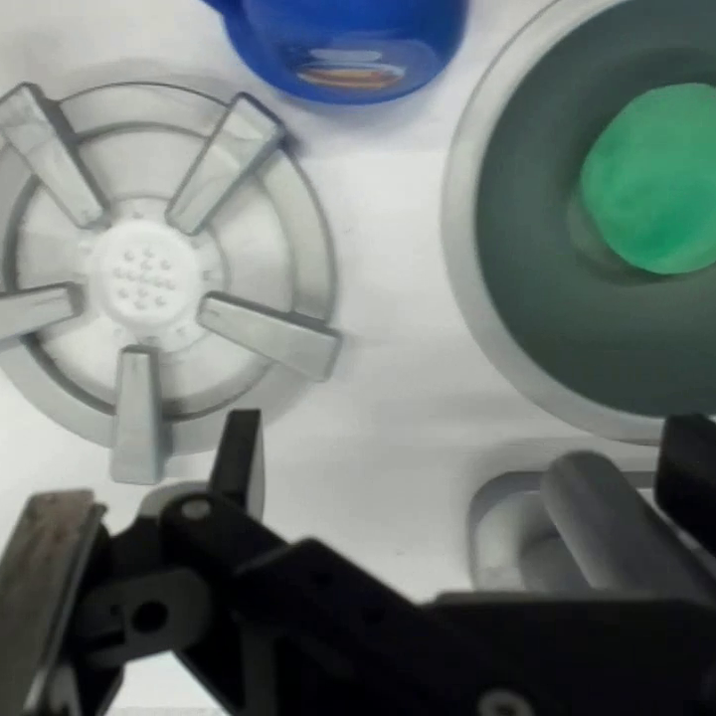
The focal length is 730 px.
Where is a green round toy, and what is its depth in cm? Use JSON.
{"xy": [684, 167], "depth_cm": 26.3}
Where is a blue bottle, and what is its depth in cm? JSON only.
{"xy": [339, 51], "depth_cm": 18.7}
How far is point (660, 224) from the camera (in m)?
0.27
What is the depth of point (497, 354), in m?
0.27
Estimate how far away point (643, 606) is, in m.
0.10
